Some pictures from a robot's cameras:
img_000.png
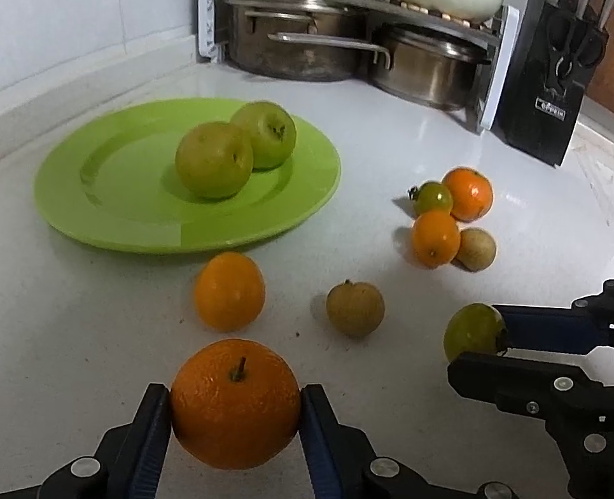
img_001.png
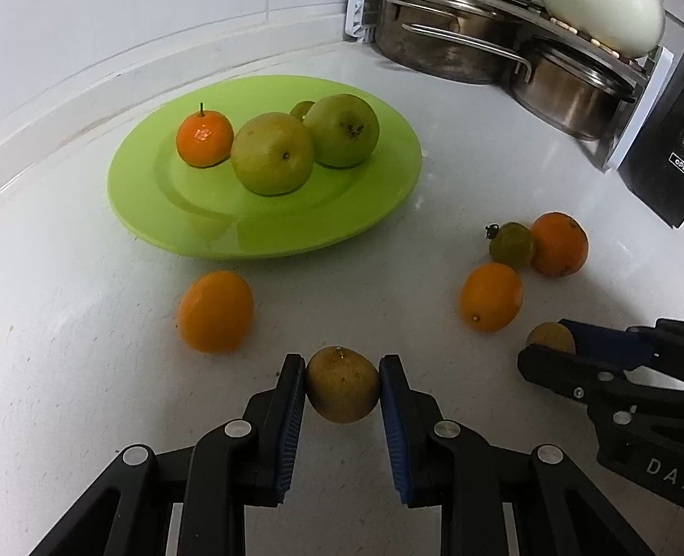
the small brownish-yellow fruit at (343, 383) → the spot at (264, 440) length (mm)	37
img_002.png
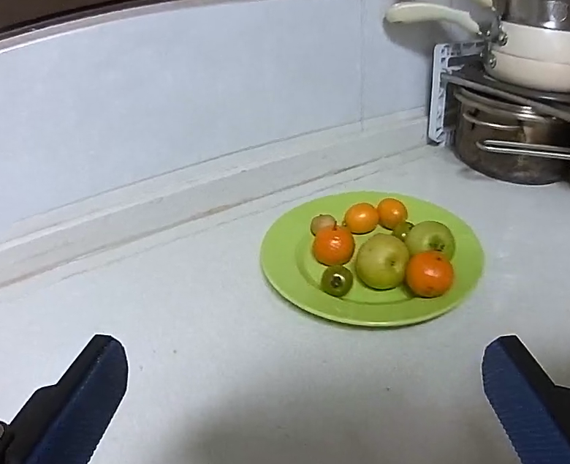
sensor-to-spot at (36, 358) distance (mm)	352
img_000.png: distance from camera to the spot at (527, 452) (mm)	149
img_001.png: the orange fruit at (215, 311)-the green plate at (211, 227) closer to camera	orange fruit
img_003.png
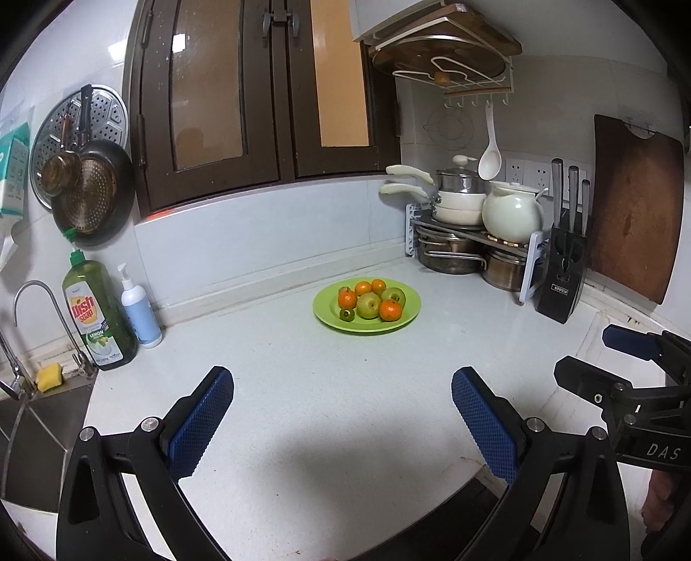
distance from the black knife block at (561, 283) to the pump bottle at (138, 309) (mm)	866
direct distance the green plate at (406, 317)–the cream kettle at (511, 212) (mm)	325
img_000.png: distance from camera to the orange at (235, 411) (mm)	95
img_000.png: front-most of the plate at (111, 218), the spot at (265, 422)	spot at (265, 422)
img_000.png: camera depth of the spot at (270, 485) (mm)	127
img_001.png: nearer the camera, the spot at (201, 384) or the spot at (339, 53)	spot at (201, 384)
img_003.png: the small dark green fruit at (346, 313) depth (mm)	507
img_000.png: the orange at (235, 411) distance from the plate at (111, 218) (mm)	160
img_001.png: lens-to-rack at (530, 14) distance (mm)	240
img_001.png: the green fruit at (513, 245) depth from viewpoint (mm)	177
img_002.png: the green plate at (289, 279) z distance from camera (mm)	408
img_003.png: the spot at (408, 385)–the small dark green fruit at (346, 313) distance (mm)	197
